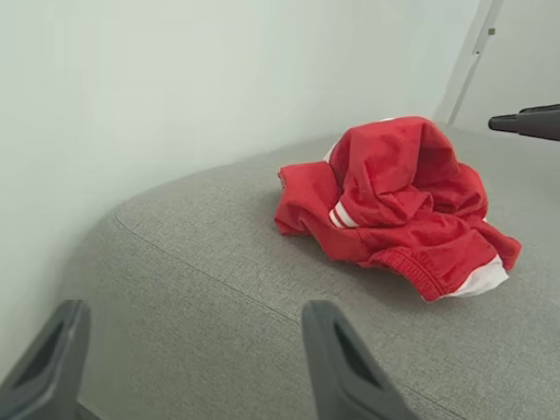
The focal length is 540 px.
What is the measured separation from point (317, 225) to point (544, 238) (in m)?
0.39

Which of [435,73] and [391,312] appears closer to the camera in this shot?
[391,312]

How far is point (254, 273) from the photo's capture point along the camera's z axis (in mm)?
477

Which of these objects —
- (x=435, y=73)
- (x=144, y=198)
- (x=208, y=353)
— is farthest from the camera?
(x=435, y=73)

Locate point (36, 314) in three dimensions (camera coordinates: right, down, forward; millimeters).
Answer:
(-305, 129, 625)

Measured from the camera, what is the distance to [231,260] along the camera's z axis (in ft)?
1.60

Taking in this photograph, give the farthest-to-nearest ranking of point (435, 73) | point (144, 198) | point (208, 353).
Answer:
point (435, 73), point (144, 198), point (208, 353)

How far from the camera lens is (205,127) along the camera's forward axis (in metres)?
0.78

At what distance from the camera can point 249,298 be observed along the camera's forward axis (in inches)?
18.10

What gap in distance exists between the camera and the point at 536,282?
0.58m

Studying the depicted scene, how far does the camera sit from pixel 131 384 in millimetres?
504

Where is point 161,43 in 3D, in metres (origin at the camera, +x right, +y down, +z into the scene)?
(-0.135, -0.190, 0.628)

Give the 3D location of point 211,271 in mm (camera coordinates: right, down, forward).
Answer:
(-60, 56, 478)

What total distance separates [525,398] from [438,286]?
0.355ft

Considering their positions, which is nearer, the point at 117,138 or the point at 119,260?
the point at 119,260

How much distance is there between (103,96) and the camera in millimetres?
579

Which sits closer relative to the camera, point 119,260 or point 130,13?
point 119,260

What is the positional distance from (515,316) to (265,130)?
0.56 meters

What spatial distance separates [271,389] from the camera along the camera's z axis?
1.437 feet

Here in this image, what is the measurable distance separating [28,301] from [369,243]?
16.11 inches

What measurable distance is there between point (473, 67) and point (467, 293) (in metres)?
1.45

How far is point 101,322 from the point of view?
0.51 meters

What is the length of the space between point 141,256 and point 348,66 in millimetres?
786
